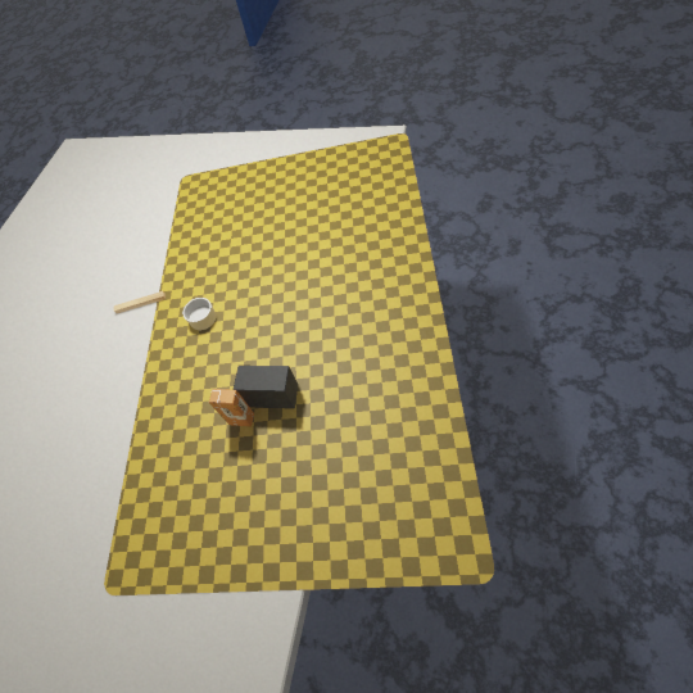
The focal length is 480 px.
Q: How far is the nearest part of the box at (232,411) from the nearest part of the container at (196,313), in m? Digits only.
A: 0.14
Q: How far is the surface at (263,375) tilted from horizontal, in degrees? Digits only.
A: 0
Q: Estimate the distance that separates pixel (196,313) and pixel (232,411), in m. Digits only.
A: 0.19
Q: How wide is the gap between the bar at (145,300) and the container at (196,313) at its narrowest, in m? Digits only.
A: 0.06
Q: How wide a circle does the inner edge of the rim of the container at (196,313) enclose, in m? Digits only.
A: 0.04
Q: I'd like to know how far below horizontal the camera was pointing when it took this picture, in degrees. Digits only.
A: 58
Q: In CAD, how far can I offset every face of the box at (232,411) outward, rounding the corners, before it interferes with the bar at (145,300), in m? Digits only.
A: 0.22
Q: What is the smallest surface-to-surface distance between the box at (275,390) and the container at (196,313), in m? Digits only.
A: 0.11
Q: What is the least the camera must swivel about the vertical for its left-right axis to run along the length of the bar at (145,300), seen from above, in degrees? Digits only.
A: 14
